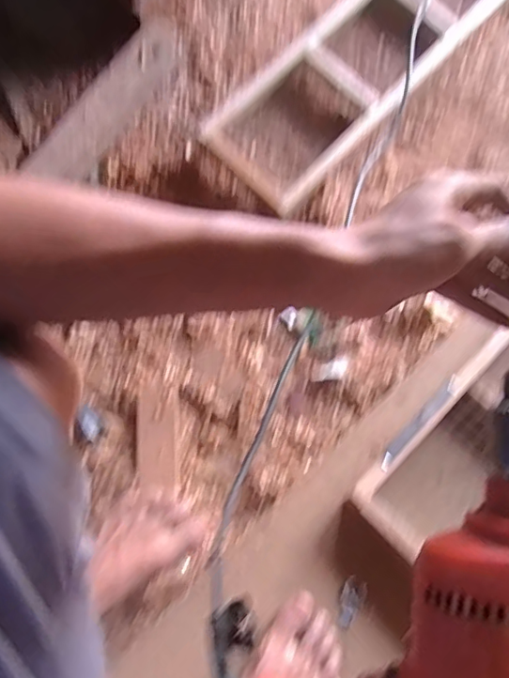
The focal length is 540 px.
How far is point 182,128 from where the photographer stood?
0.787m

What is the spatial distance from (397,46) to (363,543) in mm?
723

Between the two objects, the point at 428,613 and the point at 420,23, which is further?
the point at 420,23

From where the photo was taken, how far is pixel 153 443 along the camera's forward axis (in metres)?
0.662

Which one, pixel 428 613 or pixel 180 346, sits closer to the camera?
pixel 428 613

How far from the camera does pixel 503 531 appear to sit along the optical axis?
0.265 meters

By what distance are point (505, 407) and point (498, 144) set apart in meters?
0.670

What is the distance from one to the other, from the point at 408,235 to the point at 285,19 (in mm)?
698

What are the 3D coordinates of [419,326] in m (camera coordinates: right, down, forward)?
(0.216, -0.016, 0.702)

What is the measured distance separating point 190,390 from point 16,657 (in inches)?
15.58

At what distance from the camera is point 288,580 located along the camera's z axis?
1.876 feet

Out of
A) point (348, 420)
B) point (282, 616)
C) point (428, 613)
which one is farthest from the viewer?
point (348, 420)

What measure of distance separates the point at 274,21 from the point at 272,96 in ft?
0.412

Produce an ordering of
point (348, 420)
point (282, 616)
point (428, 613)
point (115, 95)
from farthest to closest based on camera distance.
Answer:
point (115, 95), point (348, 420), point (282, 616), point (428, 613)

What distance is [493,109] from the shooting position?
826mm

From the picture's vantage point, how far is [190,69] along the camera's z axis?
2.606ft

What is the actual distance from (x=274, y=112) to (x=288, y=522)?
1.879 ft

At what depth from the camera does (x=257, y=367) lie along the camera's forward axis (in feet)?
2.291

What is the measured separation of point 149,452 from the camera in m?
0.659

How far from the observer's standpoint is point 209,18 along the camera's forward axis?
80.7cm

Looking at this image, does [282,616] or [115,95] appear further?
[115,95]

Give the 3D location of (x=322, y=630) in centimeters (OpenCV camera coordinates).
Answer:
(7.0, 29.8, 55.1)

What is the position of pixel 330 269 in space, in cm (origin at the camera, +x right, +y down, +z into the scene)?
(3.9, -3.5, 27.5)
